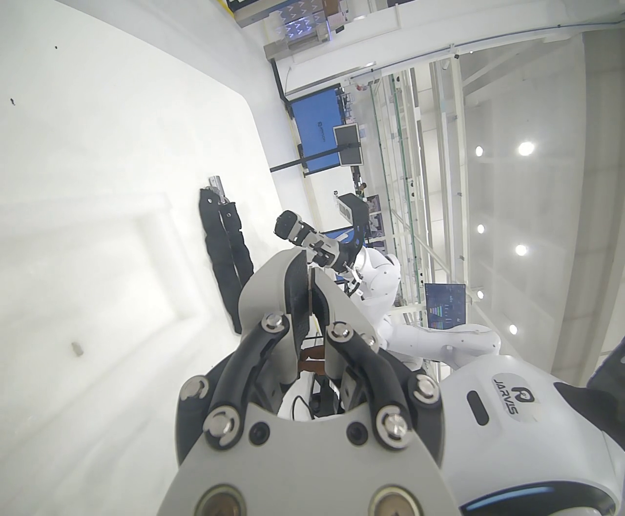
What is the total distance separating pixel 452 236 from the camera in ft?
16.154

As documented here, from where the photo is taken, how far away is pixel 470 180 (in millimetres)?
4543

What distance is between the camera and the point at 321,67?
374.8cm

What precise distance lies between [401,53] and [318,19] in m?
1.356

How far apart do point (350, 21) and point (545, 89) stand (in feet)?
10.208

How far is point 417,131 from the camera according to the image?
460.0cm

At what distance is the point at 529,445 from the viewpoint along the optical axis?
0.995ft

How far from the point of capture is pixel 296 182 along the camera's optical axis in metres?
4.258

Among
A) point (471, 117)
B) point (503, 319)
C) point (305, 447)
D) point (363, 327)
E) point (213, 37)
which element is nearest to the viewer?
point (305, 447)

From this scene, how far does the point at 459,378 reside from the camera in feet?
1.535

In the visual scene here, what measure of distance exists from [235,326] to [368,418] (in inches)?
14.95

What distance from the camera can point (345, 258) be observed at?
1.499 feet

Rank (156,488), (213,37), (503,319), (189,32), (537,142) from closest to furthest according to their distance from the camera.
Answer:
(156,488) < (189,32) < (213,37) < (537,142) < (503,319)

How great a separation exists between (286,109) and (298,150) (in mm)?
733

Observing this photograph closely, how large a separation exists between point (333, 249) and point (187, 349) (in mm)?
282

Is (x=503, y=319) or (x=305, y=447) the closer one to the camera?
(x=305, y=447)

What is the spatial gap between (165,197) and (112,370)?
21.9 centimetres

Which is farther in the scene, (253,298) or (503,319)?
(503,319)

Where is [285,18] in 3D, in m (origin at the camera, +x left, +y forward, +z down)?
(0.320, 3.160, -3.617)

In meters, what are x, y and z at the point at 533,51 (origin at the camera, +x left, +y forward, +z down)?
(-3.329, 2.950, -3.187)

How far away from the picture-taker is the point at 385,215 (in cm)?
542.5

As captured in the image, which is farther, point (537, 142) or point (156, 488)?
point (537, 142)

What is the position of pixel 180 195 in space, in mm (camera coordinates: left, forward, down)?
(189, 340, -106)
